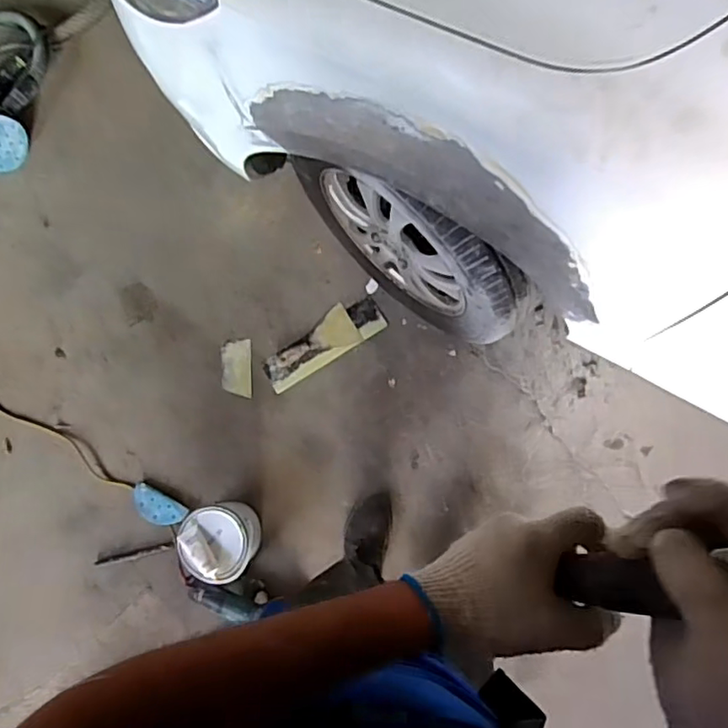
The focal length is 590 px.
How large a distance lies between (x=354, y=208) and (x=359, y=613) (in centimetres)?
95.3

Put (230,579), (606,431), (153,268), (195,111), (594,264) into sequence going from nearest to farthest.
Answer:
1. (594,264)
2. (195,111)
3. (230,579)
4. (606,431)
5. (153,268)

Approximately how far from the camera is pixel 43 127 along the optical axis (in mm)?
1529

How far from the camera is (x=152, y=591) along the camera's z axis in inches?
51.71

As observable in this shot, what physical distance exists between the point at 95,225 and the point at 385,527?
103.3cm

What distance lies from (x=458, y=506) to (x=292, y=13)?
38.96 inches

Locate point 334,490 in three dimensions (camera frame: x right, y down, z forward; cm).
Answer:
(-6.9, 29.3, 132.1)

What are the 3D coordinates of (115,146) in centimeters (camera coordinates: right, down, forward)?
(-64.8, -55.9, 154.8)

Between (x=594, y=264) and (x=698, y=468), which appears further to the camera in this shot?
(x=698, y=468)

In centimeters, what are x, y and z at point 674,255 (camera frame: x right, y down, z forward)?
(35.6, -12.1, 71.0)

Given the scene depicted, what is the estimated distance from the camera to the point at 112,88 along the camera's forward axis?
5.147ft

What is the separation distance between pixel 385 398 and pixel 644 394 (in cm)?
55.6

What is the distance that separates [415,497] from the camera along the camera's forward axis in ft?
4.356

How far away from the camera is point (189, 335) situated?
141.2cm

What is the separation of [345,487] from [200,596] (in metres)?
0.404

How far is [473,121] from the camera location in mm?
689

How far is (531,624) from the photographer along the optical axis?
33.5 centimetres

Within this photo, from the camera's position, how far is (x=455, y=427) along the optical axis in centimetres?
135.1

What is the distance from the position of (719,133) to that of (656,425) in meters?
0.839

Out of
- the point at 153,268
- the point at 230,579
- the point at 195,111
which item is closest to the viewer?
the point at 195,111

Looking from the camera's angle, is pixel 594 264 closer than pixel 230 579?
Yes

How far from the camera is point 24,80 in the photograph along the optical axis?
1.491 m
